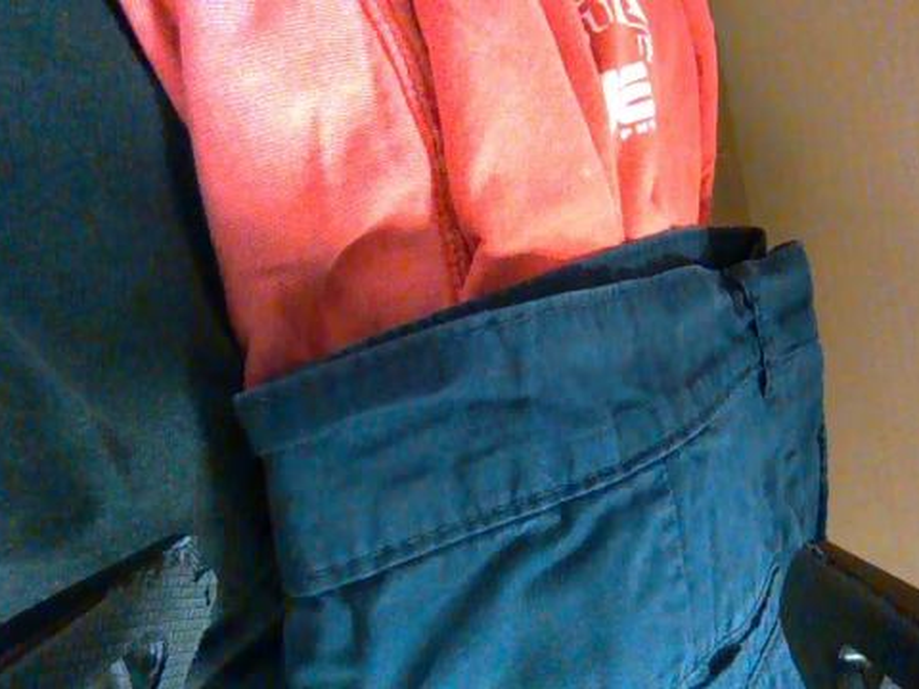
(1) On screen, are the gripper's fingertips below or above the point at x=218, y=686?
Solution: Above
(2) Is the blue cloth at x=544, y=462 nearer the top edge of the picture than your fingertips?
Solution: Yes
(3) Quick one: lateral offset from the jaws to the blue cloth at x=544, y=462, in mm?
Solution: Right 10mm
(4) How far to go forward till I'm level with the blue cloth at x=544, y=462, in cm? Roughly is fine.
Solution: 3cm
